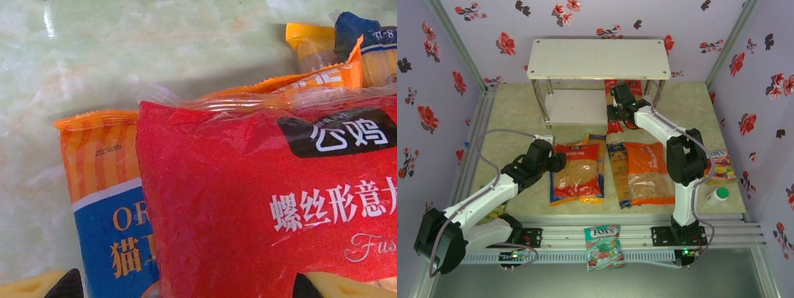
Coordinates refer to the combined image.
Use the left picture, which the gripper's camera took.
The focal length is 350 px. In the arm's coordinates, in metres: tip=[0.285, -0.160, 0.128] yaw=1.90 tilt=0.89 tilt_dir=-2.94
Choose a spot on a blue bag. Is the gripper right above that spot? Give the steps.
Blue bag: pixel (109, 229)
Where the gripper would land: (174, 274)
Error right in the image ≈ -0.027 m
Error up in the image ≈ 0.021 m
Image right, in the arm's axes = (cos(yaw), sin(yaw)) = (cos(1.90), sin(1.90)) = (-0.323, 0.946)
Image up, in the arm's axes = (-sin(yaw), cos(yaw)) = (-0.946, -0.323)
Move = error right * image right + error up * image up = -0.027 * (-0.323, 0.946) + 0.021 * (-0.946, -0.323) = (-0.011, -0.032) m
Target = tip + move = (0.285, -0.160) + (-0.011, -0.032) = (0.274, -0.192) m
Length of the move = sqrt((-0.011)^2 + (-0.032)^2) = 0.034 m
Lined up (within 0.02 m)? 0.034 >= 0.02, so no
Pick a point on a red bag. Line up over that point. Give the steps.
Red bag: pixel (301, 212)
Where the gripper would land: (174, 274)
Error right in the image ≈ 0.043 m
Error up in the image ≈ 0.021 m
Image right, in the arm's axes = (cos(yaw), sin(yaw)) = (cos(1.90), sin(1.90)) = (-0.323, 0.946)
Image up, in the arm's axes = (-sin(yaw), cos(yaw)) = (-0.946, -0.323)
Move = error right * image right + error up * image up = 0.043 * (-0.323, 0.946) + 0.021 * (-0.946, -0.323) = (-0.034, 0.034) m
Target = tip + move = (0.285, -0.160) + (-0.034, 0.034) = (0.251, -0.126) m
Length of the move = sqrt((-0.034)^2 + 0.034^2) = 0.048 m
Lined up to begin with (within 0.02 m)? 0.048 >= 0.02, so no
